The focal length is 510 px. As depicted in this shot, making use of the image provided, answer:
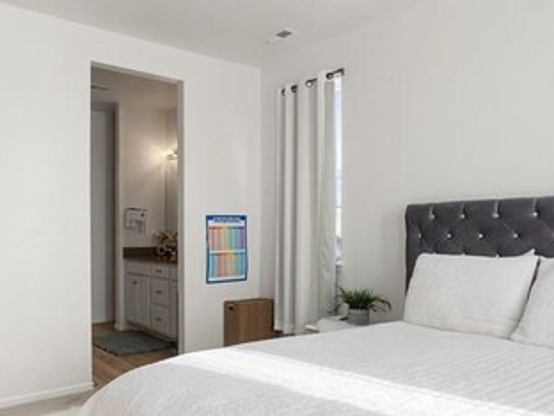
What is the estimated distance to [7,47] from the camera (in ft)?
11.0

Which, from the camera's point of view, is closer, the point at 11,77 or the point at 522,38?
the point at 522,38

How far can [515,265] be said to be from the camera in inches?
97.5

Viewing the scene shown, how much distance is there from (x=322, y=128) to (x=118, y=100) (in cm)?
286

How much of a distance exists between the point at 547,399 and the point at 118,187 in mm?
5248

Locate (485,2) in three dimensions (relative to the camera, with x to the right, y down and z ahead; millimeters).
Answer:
(1179, -1153, 2998)

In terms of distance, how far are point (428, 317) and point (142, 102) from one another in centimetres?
438

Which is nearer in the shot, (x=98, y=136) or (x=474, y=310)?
(x=474, y=310)

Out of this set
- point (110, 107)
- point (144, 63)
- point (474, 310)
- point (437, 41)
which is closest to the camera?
point (474, 310)

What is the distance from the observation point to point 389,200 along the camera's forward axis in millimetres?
3490

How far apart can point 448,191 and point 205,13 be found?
1974 millimetres

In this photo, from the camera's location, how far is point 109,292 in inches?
241

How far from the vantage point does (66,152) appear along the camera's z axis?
3.57m

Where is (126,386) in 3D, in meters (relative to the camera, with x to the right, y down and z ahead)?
(-0.50, 0.59, 1.64)

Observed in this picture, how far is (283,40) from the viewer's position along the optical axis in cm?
402

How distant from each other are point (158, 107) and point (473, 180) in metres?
4.20

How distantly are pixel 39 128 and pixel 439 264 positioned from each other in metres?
2.72

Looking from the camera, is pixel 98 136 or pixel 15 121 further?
pixel 98 136

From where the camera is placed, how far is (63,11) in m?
3.46

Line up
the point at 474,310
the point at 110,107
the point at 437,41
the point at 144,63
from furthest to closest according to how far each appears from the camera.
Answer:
the point at 110,107 → the point at 144,63 → the point at 437,41 → the point at 474,310

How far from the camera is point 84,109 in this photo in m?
3.65

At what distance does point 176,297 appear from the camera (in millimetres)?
4839

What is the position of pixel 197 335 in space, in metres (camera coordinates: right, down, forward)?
(-0.67, 1.08, 4.21)
